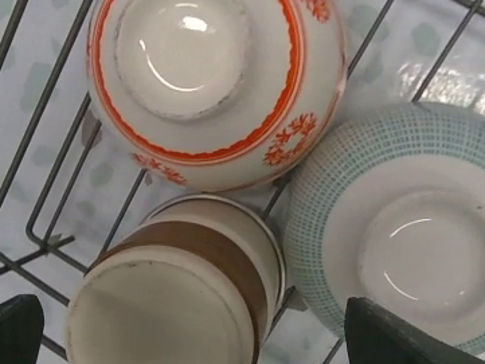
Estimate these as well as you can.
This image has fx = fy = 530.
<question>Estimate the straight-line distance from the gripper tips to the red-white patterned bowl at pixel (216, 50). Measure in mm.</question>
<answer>85mm</answer>
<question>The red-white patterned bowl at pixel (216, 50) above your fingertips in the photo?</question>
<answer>yes</answer>
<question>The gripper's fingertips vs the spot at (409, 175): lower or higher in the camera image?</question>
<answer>lower</answer>
